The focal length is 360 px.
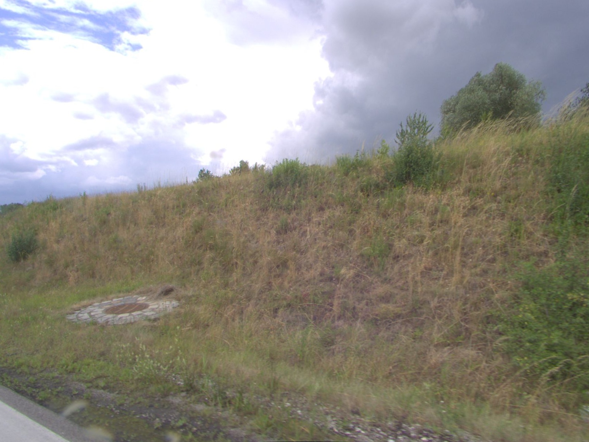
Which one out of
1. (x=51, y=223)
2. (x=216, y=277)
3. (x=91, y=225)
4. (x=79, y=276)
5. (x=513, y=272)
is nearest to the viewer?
(x=513, y=272)

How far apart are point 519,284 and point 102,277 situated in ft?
33.7

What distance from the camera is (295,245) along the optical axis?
8.37 m

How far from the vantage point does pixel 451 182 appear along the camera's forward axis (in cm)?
827

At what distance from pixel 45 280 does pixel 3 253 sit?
761 cm

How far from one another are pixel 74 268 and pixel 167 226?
322 cm

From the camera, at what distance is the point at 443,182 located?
840cm

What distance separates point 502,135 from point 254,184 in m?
7.50

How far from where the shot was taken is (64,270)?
39.1ft

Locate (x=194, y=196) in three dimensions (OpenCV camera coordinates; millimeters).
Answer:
(-3562, -836, 13092)

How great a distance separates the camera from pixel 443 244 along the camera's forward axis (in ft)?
22.0

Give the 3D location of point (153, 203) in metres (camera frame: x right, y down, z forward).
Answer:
(-5.57, -0.65, 14.48)

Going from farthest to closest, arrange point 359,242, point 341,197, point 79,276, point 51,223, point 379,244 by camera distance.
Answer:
point 51,223
point 79,276
point 341,197
point 359,242
point 379,244

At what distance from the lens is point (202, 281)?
8265 millimetres

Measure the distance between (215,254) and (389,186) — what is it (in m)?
4.71

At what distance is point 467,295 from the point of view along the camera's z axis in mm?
5684

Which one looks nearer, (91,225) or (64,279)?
(64,279)

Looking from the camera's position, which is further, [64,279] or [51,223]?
[51,223]

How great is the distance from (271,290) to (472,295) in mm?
3699

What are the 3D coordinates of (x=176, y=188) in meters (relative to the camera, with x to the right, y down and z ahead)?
(-4.86, -1.27, 15.10)

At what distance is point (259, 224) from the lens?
10.0 meters

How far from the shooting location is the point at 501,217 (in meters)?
6.83

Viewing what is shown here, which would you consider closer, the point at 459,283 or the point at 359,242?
the point at 459,283
